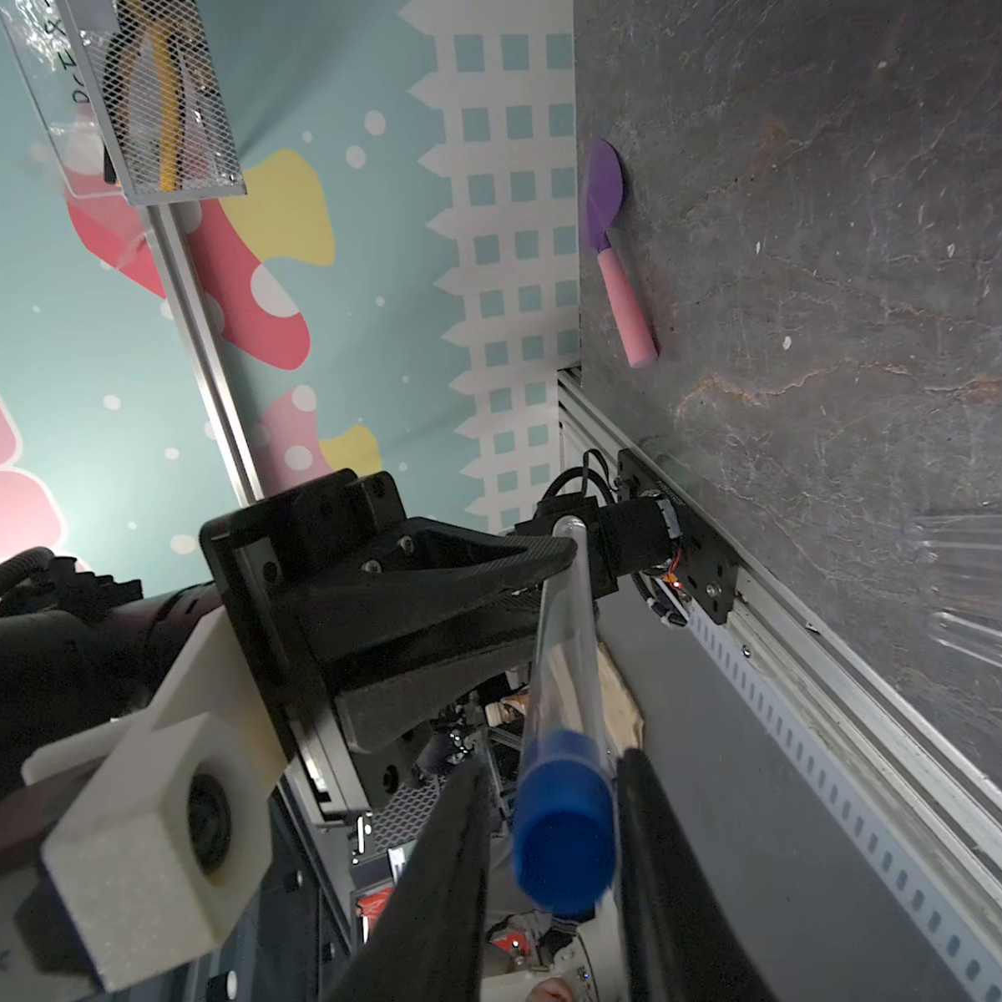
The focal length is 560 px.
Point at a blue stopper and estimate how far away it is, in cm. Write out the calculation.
Location: (561, 802)
Endpoints: (513, 823), (613, 823)
Size in the image = 613 − 513 = 100 px
Real size ≈ 1.4 cm
Distance = focal length × real size / size in the image = 560 × 1.4 / 100 = 7.8 cm
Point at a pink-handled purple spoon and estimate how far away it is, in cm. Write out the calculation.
Location: (605, 175)
Endpoints: (591, 141), (634, 367)
Size in the image = √((634 − 591)² + (367 − 141)²) = 230 px
Real size ≈ 21.3 cm
Distance = focal length × real size / size in the image = 560 × 21.3 / 230 = 51.9 cm
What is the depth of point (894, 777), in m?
0.33
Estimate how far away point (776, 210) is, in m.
0.33
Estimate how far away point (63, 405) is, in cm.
60.2
